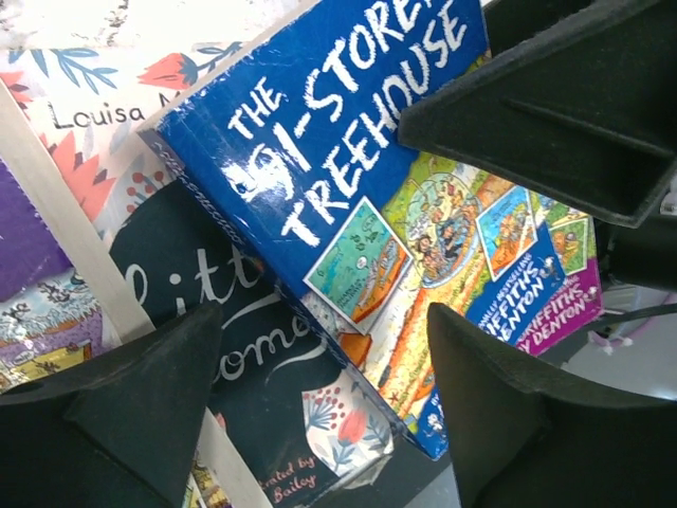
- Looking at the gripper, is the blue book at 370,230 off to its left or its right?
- From what I can see, right.
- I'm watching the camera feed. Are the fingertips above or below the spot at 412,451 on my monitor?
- The fingertips appear above the spot at 412,451 in the photo.
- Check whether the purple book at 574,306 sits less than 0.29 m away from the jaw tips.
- yes
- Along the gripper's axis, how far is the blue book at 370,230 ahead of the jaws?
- The blue book at 370,230 is 0.026 m ahead.
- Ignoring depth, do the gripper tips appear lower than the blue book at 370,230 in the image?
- Yes.
